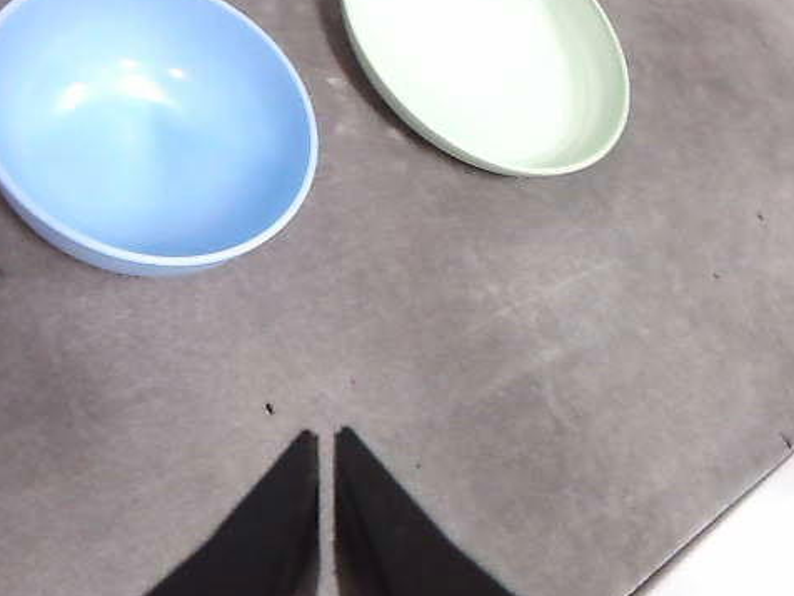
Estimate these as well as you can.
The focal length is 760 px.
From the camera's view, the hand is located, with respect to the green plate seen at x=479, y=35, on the left.
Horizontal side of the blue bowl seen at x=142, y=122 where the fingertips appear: right
